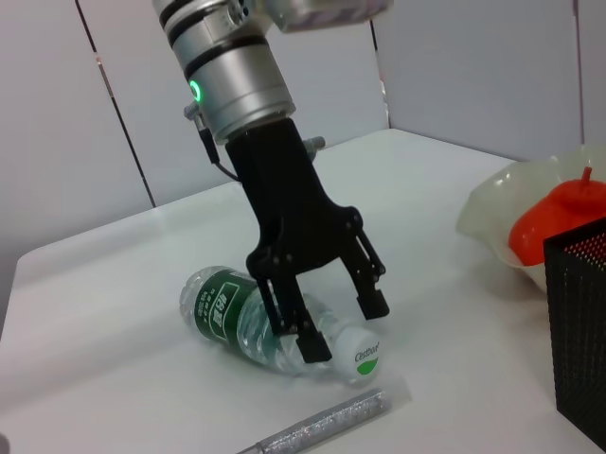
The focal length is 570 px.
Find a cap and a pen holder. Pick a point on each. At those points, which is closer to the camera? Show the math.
Cap: at (356, 344), depth ≈ 36.1 cm
Pen holder: at (575, 254), depth ≈ 26.7 cm
Depths: 26.7 < 36.1
Answer: pen holder
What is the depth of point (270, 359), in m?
0.40
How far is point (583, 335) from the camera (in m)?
0.28
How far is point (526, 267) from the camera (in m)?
0.40
